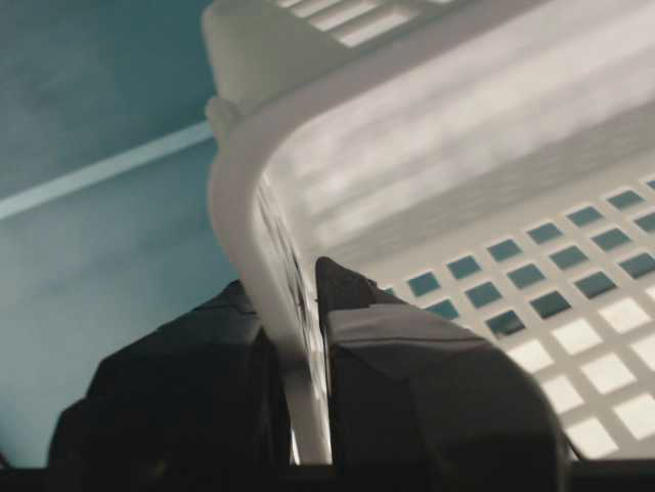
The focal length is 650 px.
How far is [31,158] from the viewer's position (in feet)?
1.525

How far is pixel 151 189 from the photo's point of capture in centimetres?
49.1

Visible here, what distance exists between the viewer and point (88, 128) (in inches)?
18.16

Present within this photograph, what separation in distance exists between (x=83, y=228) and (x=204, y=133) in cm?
12.2

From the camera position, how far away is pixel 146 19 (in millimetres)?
437

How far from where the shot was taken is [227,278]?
53.3 centimetres

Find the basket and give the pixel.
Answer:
(430,123)

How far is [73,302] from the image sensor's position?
521mm

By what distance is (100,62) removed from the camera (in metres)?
0.442

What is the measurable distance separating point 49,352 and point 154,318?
9.3cm

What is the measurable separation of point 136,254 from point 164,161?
3.24 inches

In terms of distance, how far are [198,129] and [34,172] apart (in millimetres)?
126

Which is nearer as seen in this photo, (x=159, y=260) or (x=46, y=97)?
(x=46, y=97)

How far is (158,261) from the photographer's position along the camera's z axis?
20.36 inches

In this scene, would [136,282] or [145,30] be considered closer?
[145,30]

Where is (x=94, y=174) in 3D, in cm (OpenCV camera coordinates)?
(-16.8, -5.4, 47.9)

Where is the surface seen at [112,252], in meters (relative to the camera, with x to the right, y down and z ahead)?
(-0.164, 0.005, 0.508)
